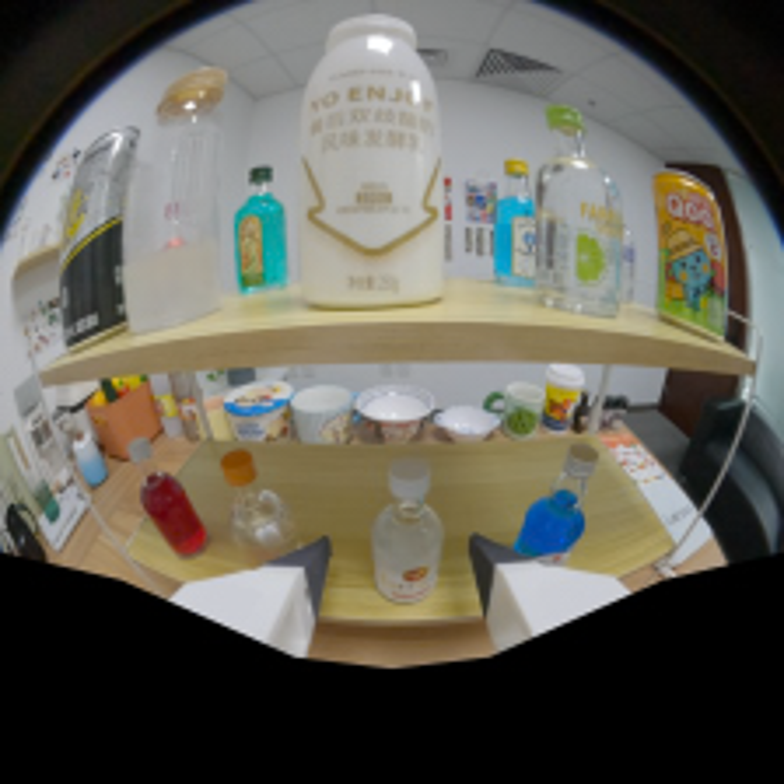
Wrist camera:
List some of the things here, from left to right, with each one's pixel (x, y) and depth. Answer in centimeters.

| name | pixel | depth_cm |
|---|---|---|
| red liquid bottle | [162, 495] | 15.2 |
| white yogurt bottle | [257, 411] | 51.5 |
| blue liquid bottle | [260, 222] | 17.2 |
| clear bottle with orange cap | [260, 519] | 14.4 |
| white mug | [323, 414] | 53.3 |
| white bowl | [400, 411] | 60.0 |
| clear bottle with white cap | [407, 537] | 13.5 |
| white bowl | [456, 421] | 62.2 |
| blue liquid bottle | [516, 211] | 16.1 |
| blue liquid bottle | [554, 526] | 14.1 |
| clear bottle with green cap | [579, 211] | 7.7 |

